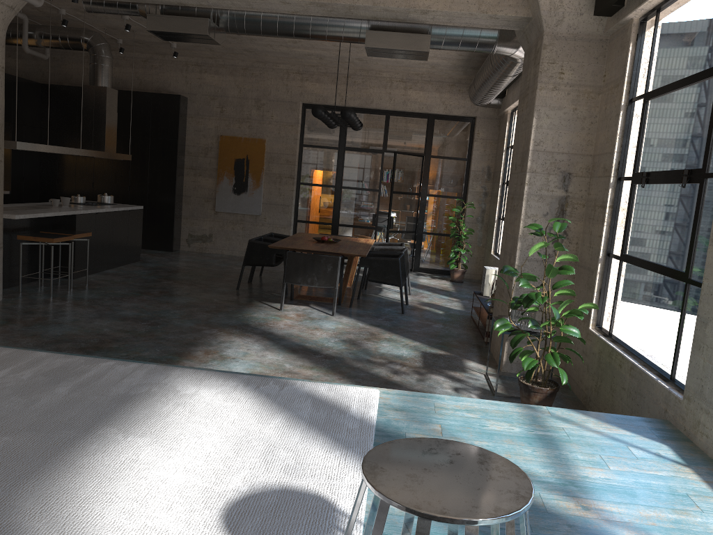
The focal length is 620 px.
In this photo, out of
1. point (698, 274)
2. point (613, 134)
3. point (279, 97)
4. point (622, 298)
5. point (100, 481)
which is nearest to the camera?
point (100, 481)

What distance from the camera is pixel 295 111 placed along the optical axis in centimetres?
1200

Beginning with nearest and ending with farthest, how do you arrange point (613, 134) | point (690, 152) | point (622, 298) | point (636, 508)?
1. point (636, 508)
2. point (690, 152)
3. point (622, 298)
4. point (613, 134)

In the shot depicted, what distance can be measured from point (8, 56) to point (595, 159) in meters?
11.8

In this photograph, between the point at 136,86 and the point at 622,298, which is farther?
the point at 136,86

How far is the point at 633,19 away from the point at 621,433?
3.35 meters

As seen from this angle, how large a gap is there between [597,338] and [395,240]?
7220 mm

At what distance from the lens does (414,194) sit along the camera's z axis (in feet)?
39.9

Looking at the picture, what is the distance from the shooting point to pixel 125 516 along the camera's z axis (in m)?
2.13

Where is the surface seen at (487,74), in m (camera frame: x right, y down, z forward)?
(1.79, -2.63, 8.42)

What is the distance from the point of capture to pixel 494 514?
1.43m

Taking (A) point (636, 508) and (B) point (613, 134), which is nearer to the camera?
(A) point (636, 508)

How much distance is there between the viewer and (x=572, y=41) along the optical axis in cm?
550

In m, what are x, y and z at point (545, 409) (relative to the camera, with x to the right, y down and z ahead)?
(1.11, 0.83, 3.62)

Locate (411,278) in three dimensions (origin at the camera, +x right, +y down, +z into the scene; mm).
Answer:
(1033, 201, 11522)

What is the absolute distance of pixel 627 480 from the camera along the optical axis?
9.11 ft

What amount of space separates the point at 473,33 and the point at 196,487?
18.3 feet

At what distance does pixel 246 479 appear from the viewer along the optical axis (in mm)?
2459

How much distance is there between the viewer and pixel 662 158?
13.9ft

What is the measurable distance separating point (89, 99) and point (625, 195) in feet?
26.4

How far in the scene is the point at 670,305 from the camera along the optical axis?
3909 millimetres

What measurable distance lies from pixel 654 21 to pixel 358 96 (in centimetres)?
770

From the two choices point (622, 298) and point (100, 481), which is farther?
point (622, 298)
